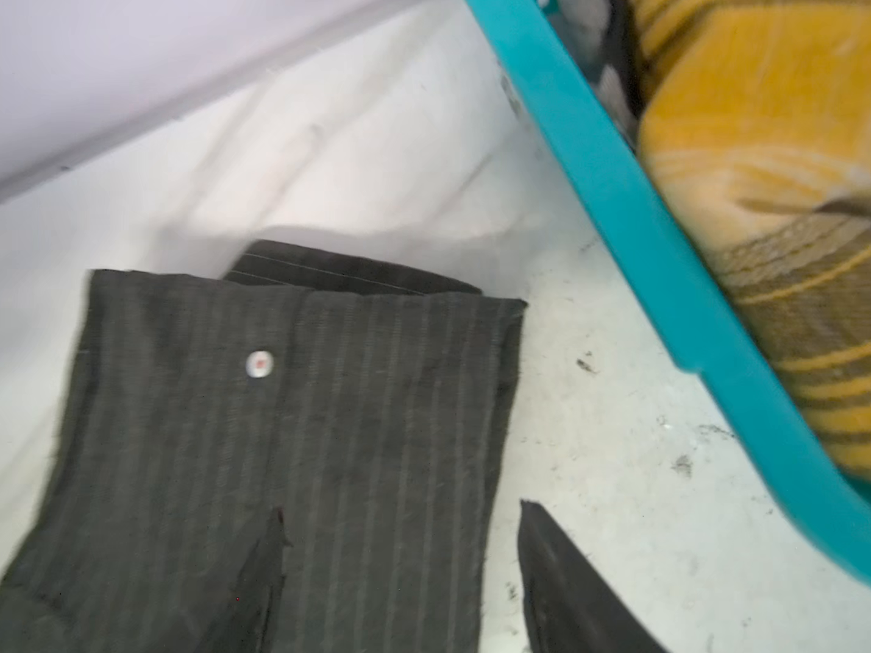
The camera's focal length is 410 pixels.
Q: Sweeping sideways from the photo's centre, which direction gets you to the edge without ever passing the teal basket located at (859, 522), left or right?
A: left
Q: Would cropping away the left half of this picture keep the part of the teal basket located at (859, 522) in view?
A: yes
